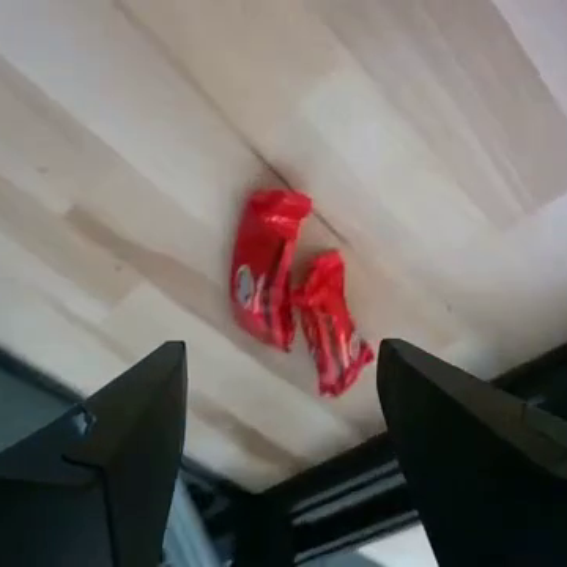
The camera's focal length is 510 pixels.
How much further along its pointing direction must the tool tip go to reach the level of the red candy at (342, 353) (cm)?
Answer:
12.0 cm.
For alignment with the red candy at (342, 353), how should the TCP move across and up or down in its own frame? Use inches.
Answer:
1.4 in right, 2.5 in down.
